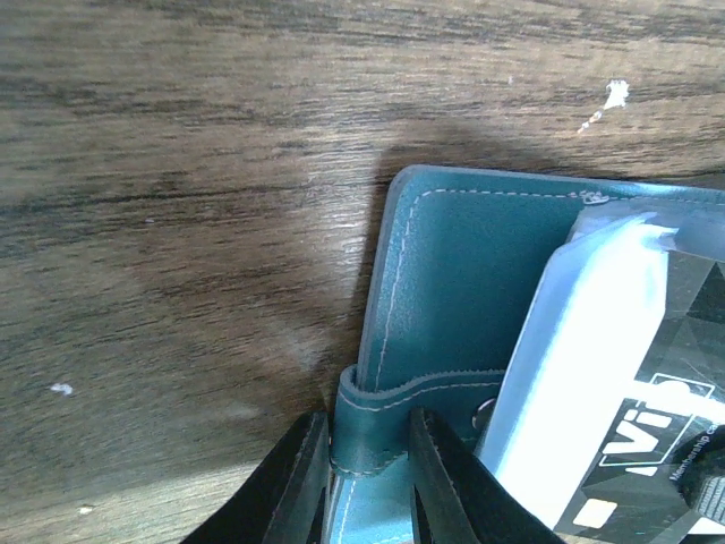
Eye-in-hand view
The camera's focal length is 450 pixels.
Input: Counting pixel rows from the top of the image, which of the white pocket leaf at (589, 339) or the black card at (663, 453) has the lower row index?
Output: the white pocket leaf
Input: To narrow the gap between the little teal strap at (368, 425) and the black card at (663, 453) by nudging only the black card at (663, 453), which side of the black card at (663, 453) do you touch, left or right, in the camera's view?
Output: right
Input: Filling the blank in 'the little teal strap at (368, 425) is to the ___ of the white pocket leaf at (589, 339)', which word makes it false, left or right?
Output: right
Input: Is more or less of the black card at (663, 453) found on the photo's right half than on its left half?
Output: more
Input: If you swept your eyes up from the bottom edge of the picture, which of the white pocket leaf at (589, 339) or the black card at (663, 453) would you come to first?
Output: the black card
